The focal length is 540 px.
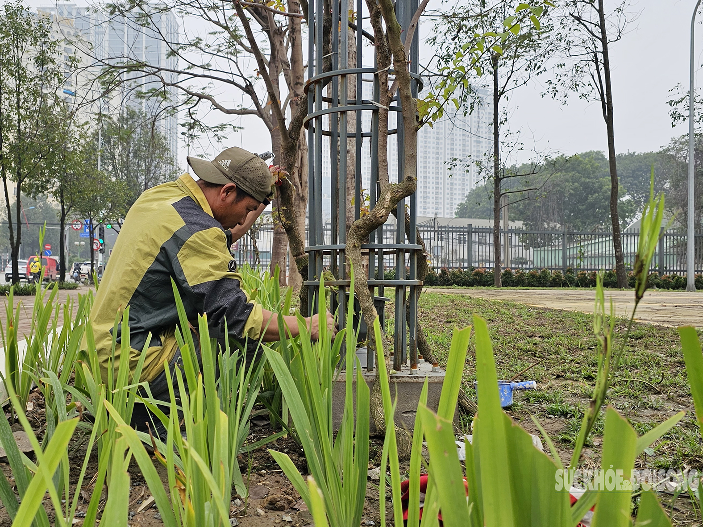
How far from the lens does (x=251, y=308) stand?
1.70 m

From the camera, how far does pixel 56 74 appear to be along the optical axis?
1073cm

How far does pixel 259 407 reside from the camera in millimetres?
2148

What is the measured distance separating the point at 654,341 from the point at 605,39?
496 inches

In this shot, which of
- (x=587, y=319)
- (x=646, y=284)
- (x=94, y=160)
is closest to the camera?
(x=646, y=284)

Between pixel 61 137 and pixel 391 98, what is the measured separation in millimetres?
13952

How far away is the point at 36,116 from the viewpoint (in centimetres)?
1341

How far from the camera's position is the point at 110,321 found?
1816 millimetres

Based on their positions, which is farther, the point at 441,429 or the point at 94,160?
the point at 94,160

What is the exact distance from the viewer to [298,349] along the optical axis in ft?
4.68

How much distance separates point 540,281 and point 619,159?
2595 inches

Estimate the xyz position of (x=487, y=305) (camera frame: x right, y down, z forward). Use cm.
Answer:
(187, 58, 742)

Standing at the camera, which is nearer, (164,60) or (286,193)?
(286,193)

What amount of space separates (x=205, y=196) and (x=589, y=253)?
23.9 m

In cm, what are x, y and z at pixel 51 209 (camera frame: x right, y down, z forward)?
(-3910, -698, 6931)

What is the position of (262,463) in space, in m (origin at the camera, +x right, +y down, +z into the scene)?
(-0.27, 0.60, 1.60)

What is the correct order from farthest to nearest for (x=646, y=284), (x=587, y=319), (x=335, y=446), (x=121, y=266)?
(x=587, y=319)
(x=121, y=266)
(x=335, y=446)
(x=646, y=284)

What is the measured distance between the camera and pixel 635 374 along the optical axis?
2.99 metres

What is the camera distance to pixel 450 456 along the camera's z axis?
0.46 m

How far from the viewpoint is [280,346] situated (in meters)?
1.61

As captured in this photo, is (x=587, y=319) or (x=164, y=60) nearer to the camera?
(x=587, y=319)

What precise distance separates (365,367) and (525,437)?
1.55 metres

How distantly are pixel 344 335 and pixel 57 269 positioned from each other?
111 ft
